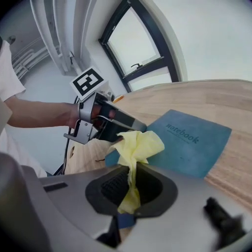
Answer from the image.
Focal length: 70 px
How far back from the lens is the crumpled yellow cloth located at (135, 144) (m)? Answer: 0.106 meters
How far back from the lens is pixel (106, 130) (m)? Answer: 0.195 meters
How far back from the lens is pixel (94, 112) (m)? Answer: 0.147 meters
How far back from the lens is pixel (102, 122) (m)? Answer: 0.194 meters
How far back from the lens is pixel (187, 75) (m)? Answer: 0.504 meters
